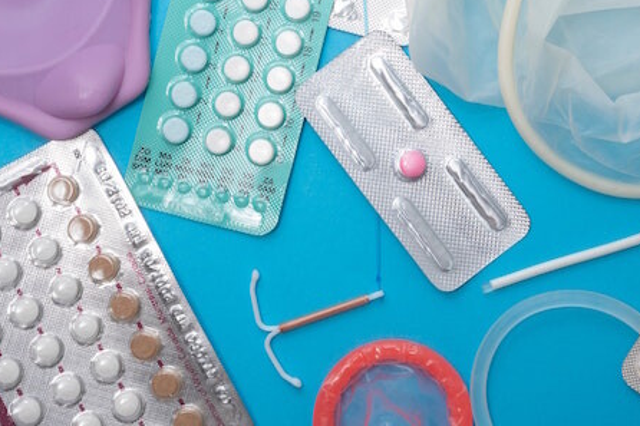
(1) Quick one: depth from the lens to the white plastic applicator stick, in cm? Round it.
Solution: Judging by eye, the white plastic applicator stick is 30 cm from the camera.
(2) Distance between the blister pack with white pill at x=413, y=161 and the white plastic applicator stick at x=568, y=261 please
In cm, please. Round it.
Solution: The direct distance between the blister pack with white pill at x=413, y=161 and the white plastic applicator stick at x=568, y=261 works out to 4 cm.
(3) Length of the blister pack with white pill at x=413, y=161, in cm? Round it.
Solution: The longest visible dimension of the blister pack with white pill at x=413, y=161 is 6 cm.
